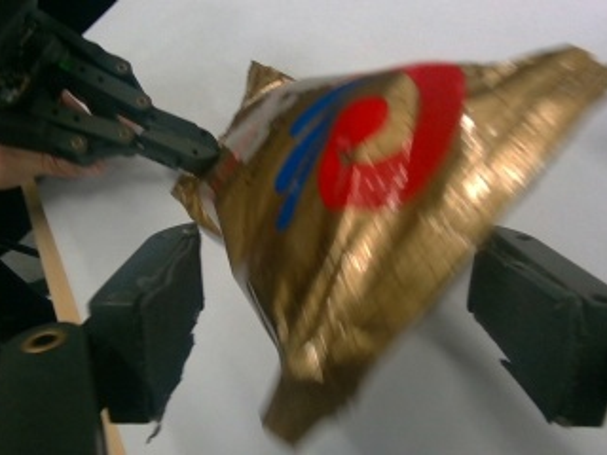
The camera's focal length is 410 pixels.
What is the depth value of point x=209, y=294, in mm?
about 200 millimeters
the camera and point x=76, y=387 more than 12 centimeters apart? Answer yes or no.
no
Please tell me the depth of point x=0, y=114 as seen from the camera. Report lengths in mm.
about 188 millimeters
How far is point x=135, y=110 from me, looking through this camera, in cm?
about 21.7 centimeters
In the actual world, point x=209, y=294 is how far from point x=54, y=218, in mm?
about 159 millimeters
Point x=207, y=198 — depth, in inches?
about 8.0 inches
